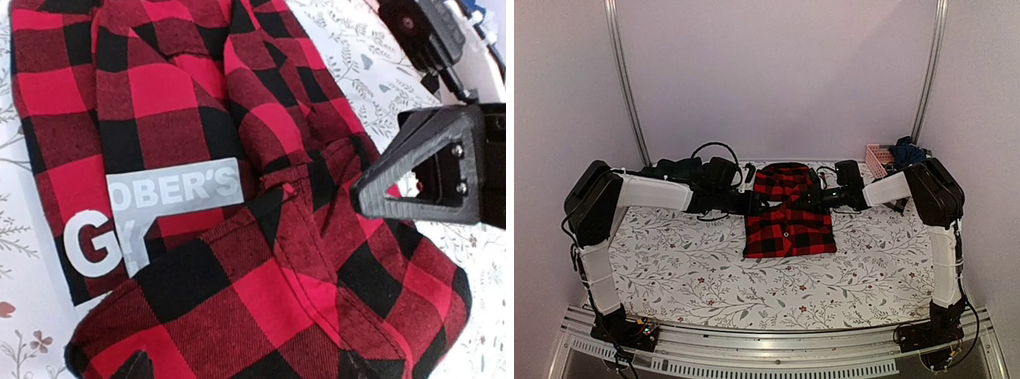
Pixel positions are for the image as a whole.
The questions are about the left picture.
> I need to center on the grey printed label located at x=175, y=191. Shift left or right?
It's left for the grey printed label located at x=175, y=191.
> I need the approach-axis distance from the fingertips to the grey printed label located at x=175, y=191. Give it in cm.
About 10.6 cm along the axis.
